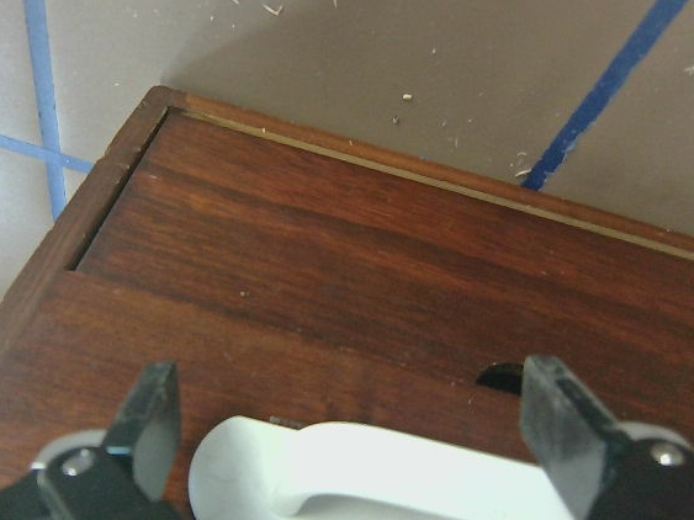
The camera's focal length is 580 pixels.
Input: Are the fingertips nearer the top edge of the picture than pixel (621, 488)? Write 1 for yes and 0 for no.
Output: 1.
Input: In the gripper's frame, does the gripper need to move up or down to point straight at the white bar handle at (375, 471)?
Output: Move the gripper down.
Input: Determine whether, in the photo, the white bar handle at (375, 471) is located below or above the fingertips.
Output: In the photo, the white bar handle at (375, 471) is below the fingertips.
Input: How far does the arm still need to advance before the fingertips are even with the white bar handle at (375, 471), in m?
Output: Around 0.01 m to go.
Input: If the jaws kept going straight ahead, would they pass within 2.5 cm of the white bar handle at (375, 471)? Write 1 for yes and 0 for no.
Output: 0
